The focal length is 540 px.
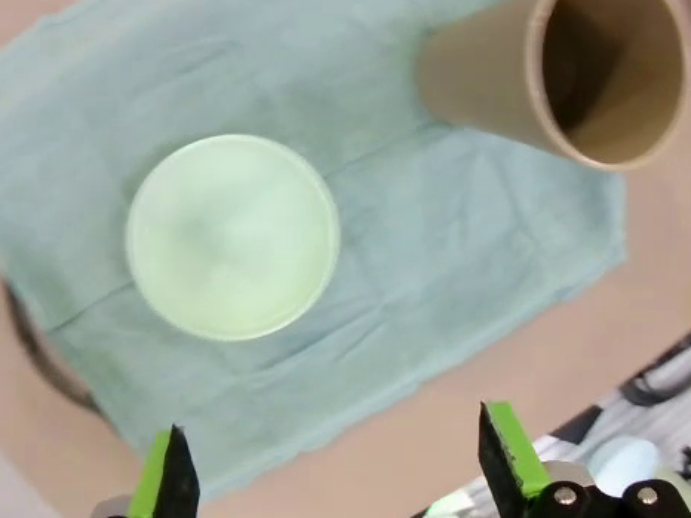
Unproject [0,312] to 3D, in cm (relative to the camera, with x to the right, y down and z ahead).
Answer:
(-24.5, 4.0, 32.7)

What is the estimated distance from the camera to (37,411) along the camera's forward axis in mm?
353

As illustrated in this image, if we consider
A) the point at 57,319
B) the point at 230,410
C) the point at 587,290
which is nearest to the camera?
the point at 57,319

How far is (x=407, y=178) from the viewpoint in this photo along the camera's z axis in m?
0.348

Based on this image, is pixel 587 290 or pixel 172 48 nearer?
pixel 172 48

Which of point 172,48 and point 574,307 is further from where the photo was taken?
point 574,307

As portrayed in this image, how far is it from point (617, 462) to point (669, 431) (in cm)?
16.1

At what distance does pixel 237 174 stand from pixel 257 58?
72 mm

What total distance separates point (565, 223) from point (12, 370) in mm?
423

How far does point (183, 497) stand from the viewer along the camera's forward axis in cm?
11.8

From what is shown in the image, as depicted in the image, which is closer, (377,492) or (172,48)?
(172,48)

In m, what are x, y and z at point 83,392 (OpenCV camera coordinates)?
(-0.178, 0.091, 0.329)

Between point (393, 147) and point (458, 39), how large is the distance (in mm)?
101

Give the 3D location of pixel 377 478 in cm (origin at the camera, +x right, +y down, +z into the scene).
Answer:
(2.5, 18.5, 42.9)

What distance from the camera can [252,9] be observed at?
11.74 inches

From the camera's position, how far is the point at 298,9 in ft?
0.996

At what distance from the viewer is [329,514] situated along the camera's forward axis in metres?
0.431

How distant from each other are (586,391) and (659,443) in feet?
1.358

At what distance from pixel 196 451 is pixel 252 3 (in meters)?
0.308

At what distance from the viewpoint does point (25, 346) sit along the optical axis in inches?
11.88

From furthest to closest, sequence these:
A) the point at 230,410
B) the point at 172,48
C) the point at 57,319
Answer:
1. the point at 230,410
2. the point at 57,319
3. the point at 172,48

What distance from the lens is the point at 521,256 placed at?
1.222 ft

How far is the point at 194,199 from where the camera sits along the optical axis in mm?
324
